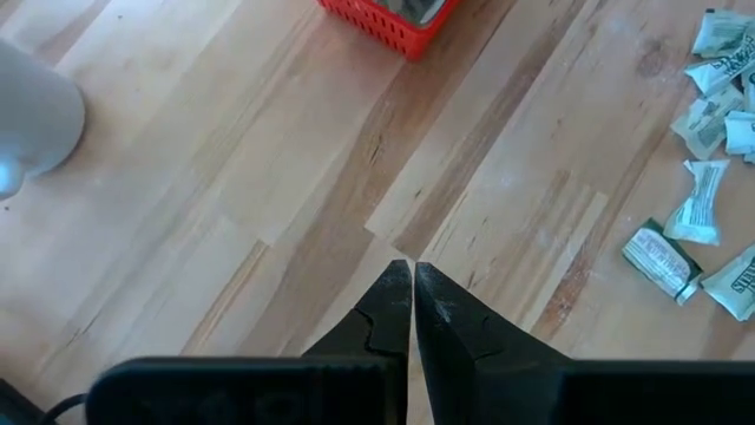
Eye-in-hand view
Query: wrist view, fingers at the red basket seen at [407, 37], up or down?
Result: Up
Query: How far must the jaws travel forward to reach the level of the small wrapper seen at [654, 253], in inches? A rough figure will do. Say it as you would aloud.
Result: Five inches
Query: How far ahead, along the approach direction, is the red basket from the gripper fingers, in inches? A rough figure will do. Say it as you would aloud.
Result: Seven inches
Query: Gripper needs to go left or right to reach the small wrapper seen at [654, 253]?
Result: Right
